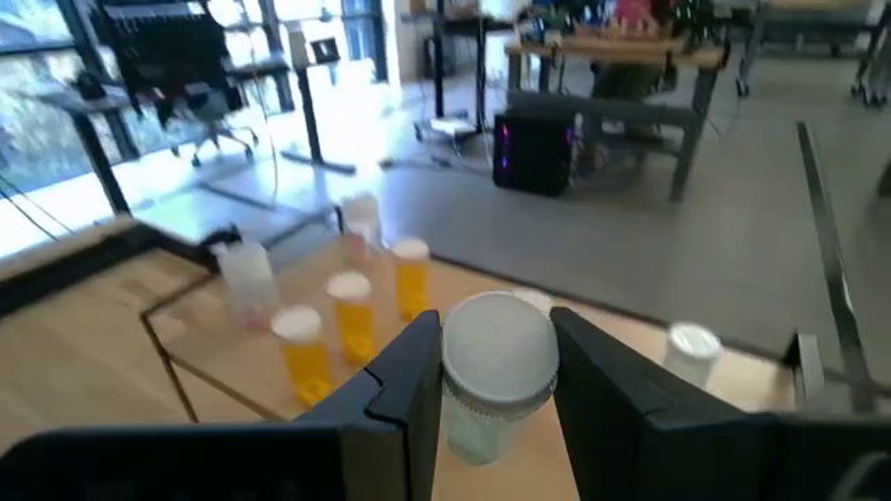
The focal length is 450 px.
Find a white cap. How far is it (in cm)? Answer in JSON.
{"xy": [298, 319], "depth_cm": 26.9}
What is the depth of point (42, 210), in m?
2.63
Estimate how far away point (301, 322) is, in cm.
26.7
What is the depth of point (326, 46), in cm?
286.1
